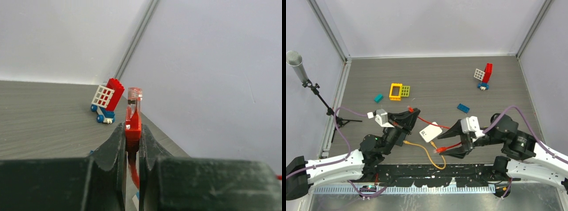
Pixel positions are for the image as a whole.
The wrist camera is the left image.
What is the Euclidean distance between the point at <170, 73> and the worktop @ <14, 114>?
=> ~24.2 inches
What is the Euclidean distance between the point at <155, 22> and the point at <232, 37>?
=> ~14.0 inches
What is the Euclidean distance between the point at <183, 63> and the point at <274, 137>?
=> ~16.9 inches
What is the Euclidean distance between the point at <6, 52> and the point at <138, 149>?
=> ~26.4 inches
I'd like the distance from the camera to the point at <155, 22>.
=> ~35.1 inches
